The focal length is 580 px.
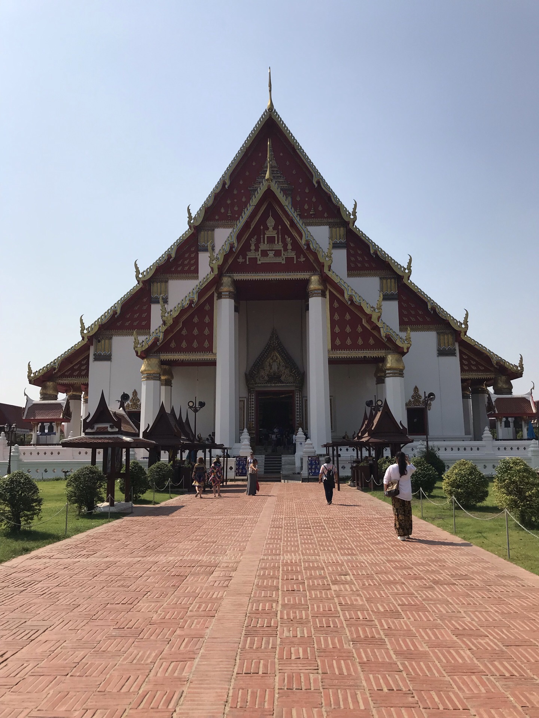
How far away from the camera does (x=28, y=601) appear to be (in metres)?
5.67

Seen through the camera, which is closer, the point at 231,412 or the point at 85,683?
the point at 85,683

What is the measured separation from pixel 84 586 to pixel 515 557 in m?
5.46

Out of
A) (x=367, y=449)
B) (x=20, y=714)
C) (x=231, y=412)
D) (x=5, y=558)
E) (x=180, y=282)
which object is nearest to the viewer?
(x=20, y=714)

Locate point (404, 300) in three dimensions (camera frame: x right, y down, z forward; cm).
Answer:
(649, -280, 2789)

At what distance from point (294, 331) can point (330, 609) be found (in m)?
23.6

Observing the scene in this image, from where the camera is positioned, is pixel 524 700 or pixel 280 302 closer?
pixel 524 700

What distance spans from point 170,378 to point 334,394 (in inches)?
310

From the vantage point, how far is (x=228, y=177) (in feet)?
95.9

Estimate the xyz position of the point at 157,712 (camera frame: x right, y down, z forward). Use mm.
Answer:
(-648, 2042, 3342)

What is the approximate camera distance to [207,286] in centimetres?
2439

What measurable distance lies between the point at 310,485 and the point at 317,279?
8.85 meters

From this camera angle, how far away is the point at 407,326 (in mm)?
27438

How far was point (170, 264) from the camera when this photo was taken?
28297 mm

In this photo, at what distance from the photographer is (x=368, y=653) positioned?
4.27 metres

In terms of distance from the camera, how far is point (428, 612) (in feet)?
17.3

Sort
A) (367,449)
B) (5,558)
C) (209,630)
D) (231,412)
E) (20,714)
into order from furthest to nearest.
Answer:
1. (231,412)
2. (367,449)
3. (5,558)
4. (209,630)
5. (20,714)

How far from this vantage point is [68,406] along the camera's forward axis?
1315 inches

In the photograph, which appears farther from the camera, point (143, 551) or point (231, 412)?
point (231, 412)

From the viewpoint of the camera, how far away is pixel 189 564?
7.30m

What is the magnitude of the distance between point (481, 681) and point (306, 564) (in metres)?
3.72

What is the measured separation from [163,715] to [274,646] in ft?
4.15

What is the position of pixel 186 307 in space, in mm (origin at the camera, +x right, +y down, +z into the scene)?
(-3459, -2141, 24297)
